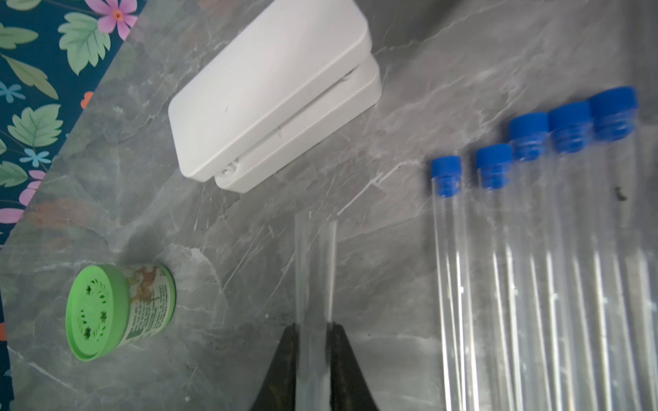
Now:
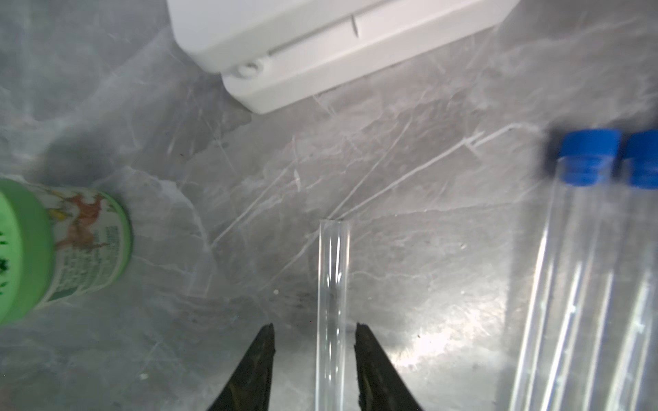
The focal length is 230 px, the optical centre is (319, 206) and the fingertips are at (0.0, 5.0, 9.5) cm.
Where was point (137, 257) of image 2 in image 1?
[179, 305]
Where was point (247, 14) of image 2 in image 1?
[214, 149]
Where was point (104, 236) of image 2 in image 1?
[157, 292]
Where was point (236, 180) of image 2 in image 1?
[234, 239]
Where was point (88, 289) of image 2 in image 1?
[149, 331]
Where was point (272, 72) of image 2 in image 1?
[241, 170]
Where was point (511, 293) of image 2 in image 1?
[428, 287]
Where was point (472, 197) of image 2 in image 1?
[384, 219]
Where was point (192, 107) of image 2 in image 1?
[206, 197]
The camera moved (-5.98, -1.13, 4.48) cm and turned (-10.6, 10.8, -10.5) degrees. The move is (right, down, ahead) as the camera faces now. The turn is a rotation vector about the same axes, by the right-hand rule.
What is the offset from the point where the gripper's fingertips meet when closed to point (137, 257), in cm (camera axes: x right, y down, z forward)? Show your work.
Same point in image 1: (179, 305)
Lens distortion: small
With the camera's turn undone = (179, 305) rotated by (10.6, -10.8, 10.5) degrees = (107, 236)
Shift in x = 107 - 137 = -30 px
Pixels from centre = 107 - 319 = -212 px
Depth = (focal length · move right - pixels from centre · move ahead) / shift = (230 · (-5.98) - (-212) · 4.48) / (-30) = (-1375.4 - (-949.76)) / (-30) = -425.64 / (-30) = 14.2 cm
Right of the camera ≈ -11.2 cm
Down from the camera ≈ 3.0 cm
From the fingertips = (right, down, depth) - fingertips = (-11.2, 3.0, 14.2) - (0.0, 5.0, 9.5) = (-11.2, -2.0, 4.7) cm
Between the fingers? no
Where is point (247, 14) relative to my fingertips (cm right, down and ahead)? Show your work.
Same point in image 1: (214, 149)
Lens distortion: small
With the camera's turn undone = (214, 149) rotated by (10.6, -10.8, 10.5) degrees = (164, 64)
Shift in x = 164 - 247 = -83 px
Pixels from centre = 164 - 319 = -155 px
Depth = (focal length · move right - pixels from centre · move ahead) / shift = (230 · (-5.98) - (-155) · 4.48) / (-83) = (-1375.4 - (-694.4)) / (-83) = -681 / (-83) = 8.2 cm
Right of the camera ≈ -2.6 cm
Down from the camera ≈ -6.4 cm
From the fingertips = (right, down, depth) - fingertips = (-2.6, -6.4, 8.2) - (0.0, 5.0, 9.5) = (-2.6, -11.4, -1.3) cm
Between the fingers? no
